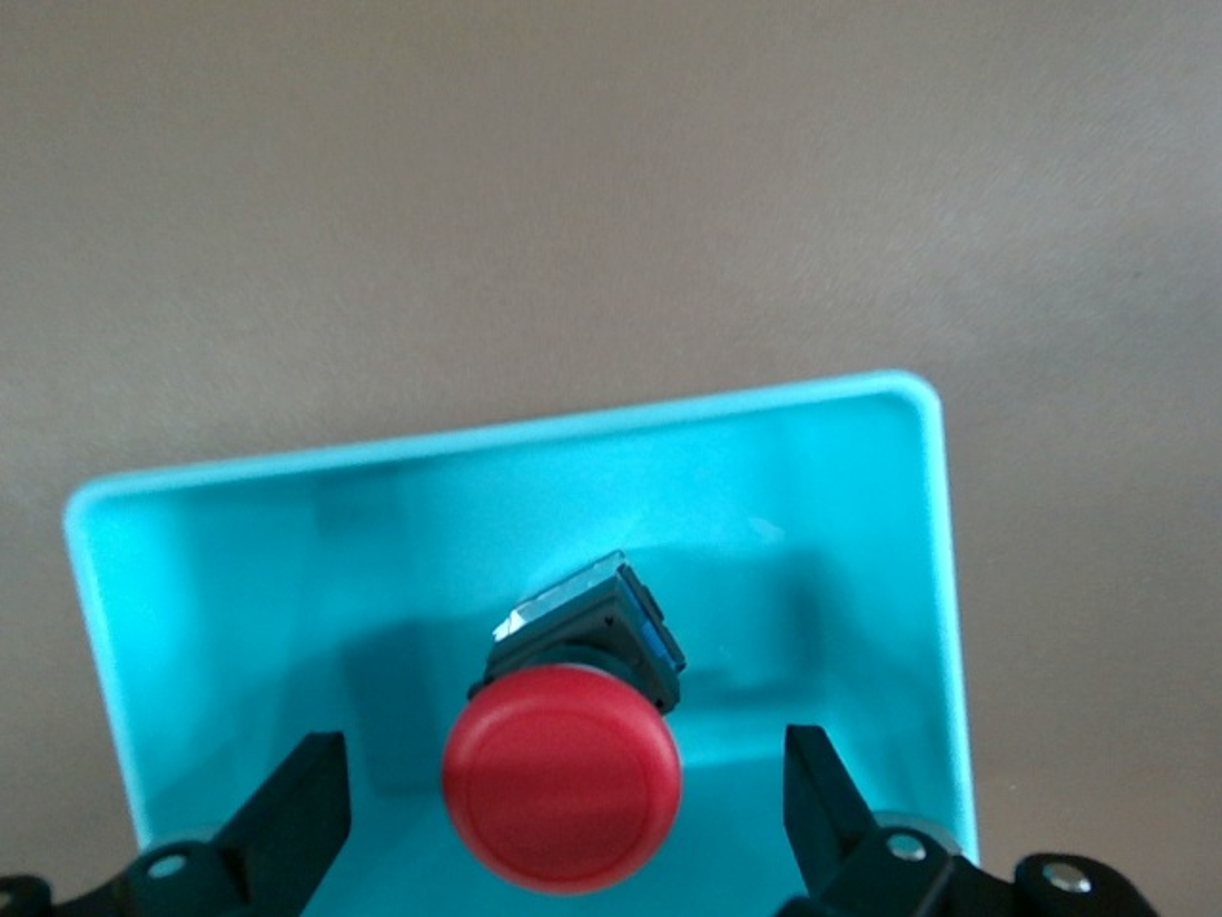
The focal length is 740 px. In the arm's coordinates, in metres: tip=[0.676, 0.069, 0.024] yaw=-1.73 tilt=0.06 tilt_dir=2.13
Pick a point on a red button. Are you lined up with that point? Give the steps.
Red button: at (562, 774)
Spot straight below the gripper: (570, 746)
Gap right in the picture ~ 0.005 m
Gap up in the picture ~ 0.021 m (measured in the arm's xy plane; from this camera angle, the point appears below the landing spot)
Picture right, in the arm's axes = (cos(yaw), sin(yaw)) = (cos(-1.73), sin(-1.73)) = (-0.159, -0.987)
Picture up, in the arm's axes = (-sin(yaw), cos(yaw)) = (0.987, -0.159)
Move = gap right * picture right + gap up * picture up = 0.005 * (-0.159, -0.987) + 0.021 * (0.987, -0.159) = (0.020, -0.008) m
Goal = tip + move = (0.676, 0.069) + (0.020, -0.008) = (0.696, 0.061) m
Distance to move = sqrt(0.020**2 + (-0.008)**2) = 0.022 m
Lined up (within 0.02 m)? 0.022 >= 0.02, so no
